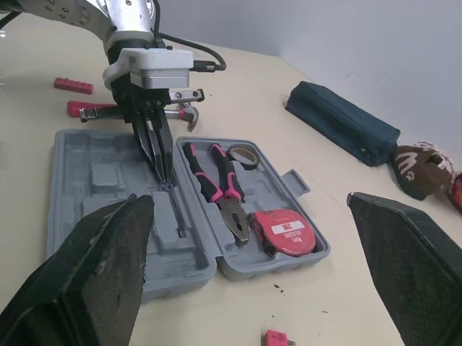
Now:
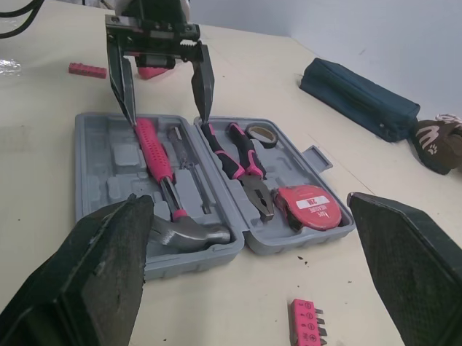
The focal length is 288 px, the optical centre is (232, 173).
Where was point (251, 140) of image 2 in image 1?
[232, 162]
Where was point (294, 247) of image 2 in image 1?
[268, 272]
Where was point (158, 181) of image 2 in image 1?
hidden
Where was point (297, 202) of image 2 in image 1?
[272, 227]
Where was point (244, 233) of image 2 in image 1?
[217, 258]
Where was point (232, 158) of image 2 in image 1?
[211, 180]
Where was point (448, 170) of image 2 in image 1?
[425, 196]
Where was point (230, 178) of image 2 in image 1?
[208, 201]
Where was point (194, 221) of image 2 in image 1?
[168, 245]
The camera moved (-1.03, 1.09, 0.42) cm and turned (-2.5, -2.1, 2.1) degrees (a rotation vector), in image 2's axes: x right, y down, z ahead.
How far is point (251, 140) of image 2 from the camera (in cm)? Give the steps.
Same point in image 1: (232, 162)
Lens distortion: small
With the camera's turn undone = (232, 162) rotated by (2.5, 2.1, -2.1) degrees = (242, 149)
Disparity in x = 242 − 251 = -9 px, too small to triangulate
Depth by eye ≈ 34.4 cm
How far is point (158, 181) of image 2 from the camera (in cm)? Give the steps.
Same point in image 1: hidden, so can't triangulate
Depth by eye ≈ 25.1 cm
